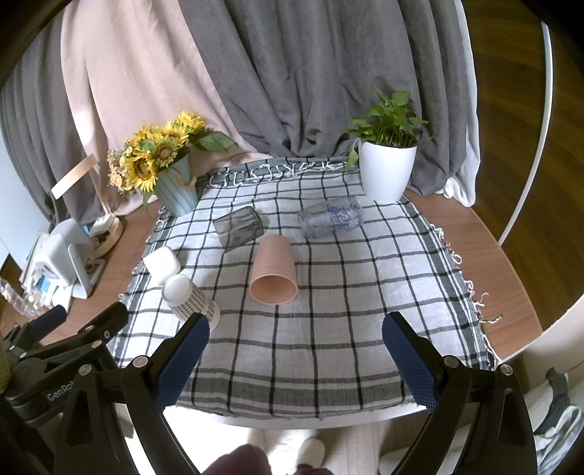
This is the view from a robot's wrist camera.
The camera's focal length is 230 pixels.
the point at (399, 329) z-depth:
0.091 metres
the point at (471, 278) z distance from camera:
0.348 metres
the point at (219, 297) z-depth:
0.390 metres
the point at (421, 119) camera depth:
0.437 metres
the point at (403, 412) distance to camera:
0.229 metres
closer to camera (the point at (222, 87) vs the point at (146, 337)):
The point at (146, 337)
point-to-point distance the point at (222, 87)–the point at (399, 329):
0.692 metres
